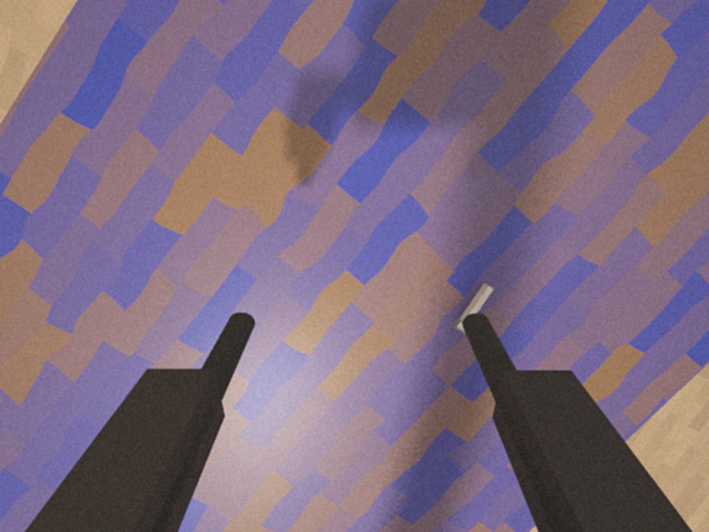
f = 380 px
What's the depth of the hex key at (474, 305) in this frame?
23.8cm
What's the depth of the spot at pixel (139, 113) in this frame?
21.2cm
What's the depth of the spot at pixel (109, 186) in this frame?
22.0cm
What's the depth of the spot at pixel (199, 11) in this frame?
20.2cm
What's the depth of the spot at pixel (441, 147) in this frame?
22.3cm
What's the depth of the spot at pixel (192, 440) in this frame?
9.8cm
